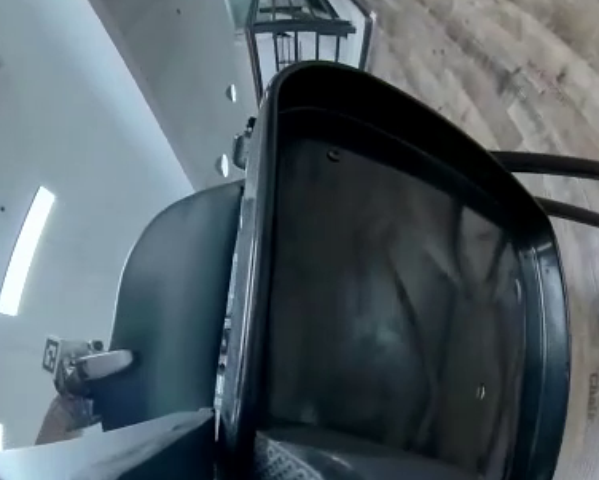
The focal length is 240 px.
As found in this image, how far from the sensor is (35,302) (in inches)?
66.33

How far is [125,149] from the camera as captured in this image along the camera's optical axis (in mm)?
2695

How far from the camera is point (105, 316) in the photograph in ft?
9.69

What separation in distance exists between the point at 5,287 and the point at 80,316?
1921 millimetres

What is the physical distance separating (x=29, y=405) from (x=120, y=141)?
12.092 feet

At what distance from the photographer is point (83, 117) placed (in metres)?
2.09

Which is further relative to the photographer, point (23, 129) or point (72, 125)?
point (72, 125)

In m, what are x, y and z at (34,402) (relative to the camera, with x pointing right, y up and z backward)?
(-3.109, -1.886, -1.307)

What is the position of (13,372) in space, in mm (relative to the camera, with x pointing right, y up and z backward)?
(-3087, -1352, -1165)

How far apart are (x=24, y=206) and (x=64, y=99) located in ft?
4.43

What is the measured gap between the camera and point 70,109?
194.8 centimetres

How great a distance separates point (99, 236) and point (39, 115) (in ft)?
6.46

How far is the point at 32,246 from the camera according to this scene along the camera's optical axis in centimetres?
122.9

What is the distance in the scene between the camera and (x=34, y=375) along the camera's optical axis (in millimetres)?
1431

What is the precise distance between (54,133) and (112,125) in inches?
31.31

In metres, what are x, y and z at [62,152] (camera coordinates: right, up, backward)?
(-2.888, 1.349, -2.156)

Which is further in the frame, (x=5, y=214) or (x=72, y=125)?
(x=72, y=125)

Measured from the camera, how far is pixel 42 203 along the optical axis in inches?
53.40

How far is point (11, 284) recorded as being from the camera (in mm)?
988

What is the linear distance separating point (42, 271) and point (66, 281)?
42.5cm
